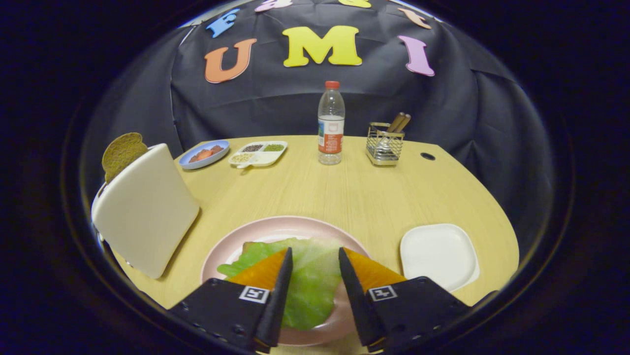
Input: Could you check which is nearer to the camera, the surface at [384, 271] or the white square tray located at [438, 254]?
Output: I'd say the surface at [384, 271].
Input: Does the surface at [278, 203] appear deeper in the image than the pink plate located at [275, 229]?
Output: Yes
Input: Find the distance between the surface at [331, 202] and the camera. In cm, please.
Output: I'd say 29 centimeters.
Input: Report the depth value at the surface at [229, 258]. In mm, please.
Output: Approximately 163 millimeters.
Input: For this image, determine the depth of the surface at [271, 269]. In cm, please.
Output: Estimated at 10 centimeters.
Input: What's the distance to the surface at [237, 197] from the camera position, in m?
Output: 0.30 meters or so.
